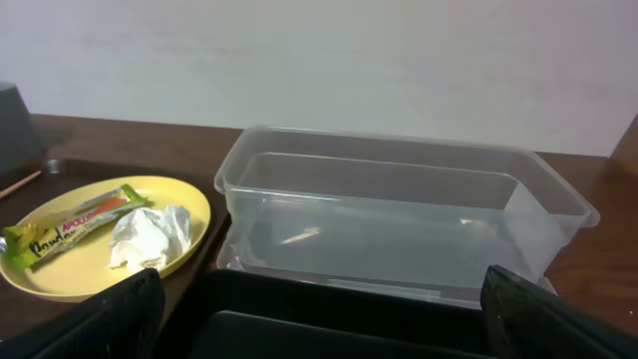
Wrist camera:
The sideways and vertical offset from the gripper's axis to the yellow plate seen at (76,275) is 0.22 m left and 0.13 m down.
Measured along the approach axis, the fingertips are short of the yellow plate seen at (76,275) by 0.16 m.
